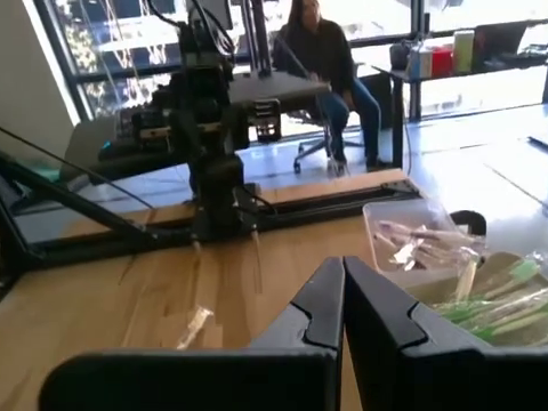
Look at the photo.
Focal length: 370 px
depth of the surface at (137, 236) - 0.7 metres
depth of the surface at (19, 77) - 3.1 metres
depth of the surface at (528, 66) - 2.0 metres
